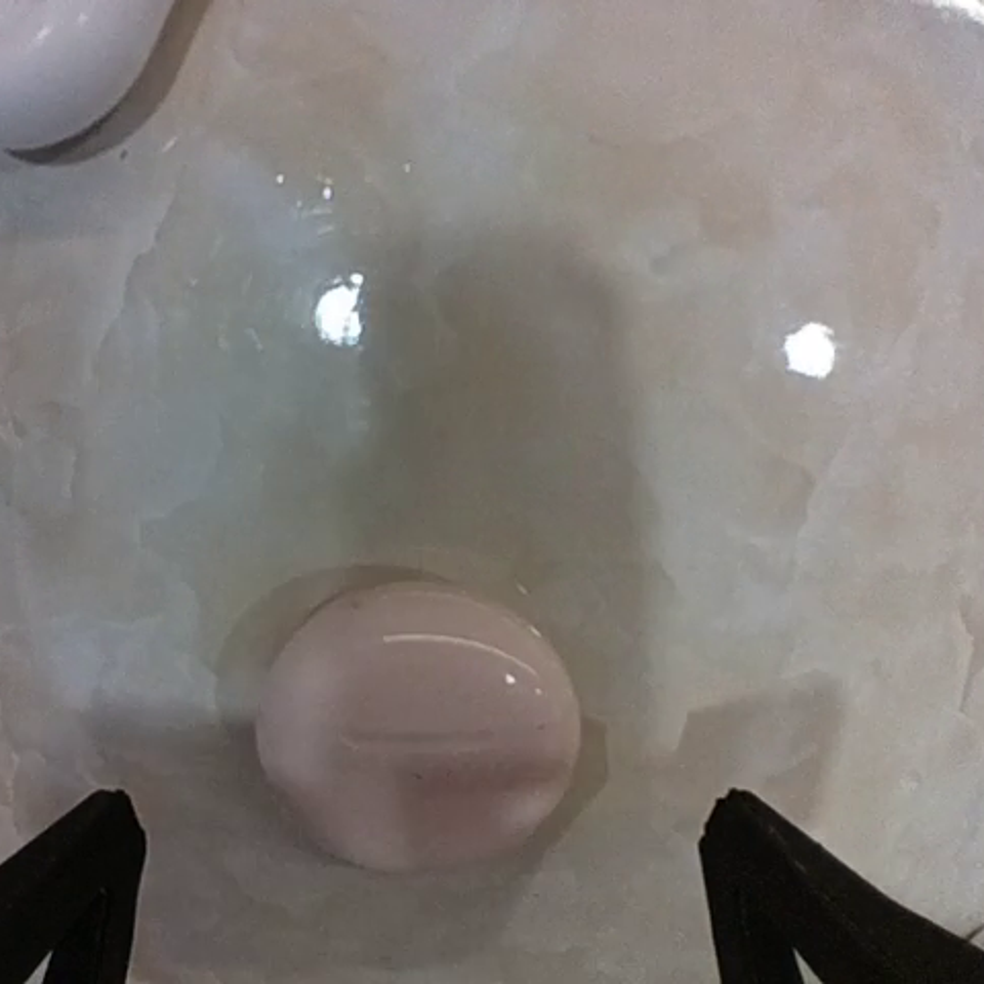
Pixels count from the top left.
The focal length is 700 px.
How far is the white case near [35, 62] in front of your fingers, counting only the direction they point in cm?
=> 3 centimetres.
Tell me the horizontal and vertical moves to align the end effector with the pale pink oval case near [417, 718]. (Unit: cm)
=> Left by 0 centimetres; up by 2 centimetres.
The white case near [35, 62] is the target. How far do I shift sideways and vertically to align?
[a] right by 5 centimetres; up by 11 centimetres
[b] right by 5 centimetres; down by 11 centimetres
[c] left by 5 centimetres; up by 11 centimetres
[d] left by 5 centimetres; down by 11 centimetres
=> c
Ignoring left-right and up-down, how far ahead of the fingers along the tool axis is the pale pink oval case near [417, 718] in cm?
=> 1 centimetre.
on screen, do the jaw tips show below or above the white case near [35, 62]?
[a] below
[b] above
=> a
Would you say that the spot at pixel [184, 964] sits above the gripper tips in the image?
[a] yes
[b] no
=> b
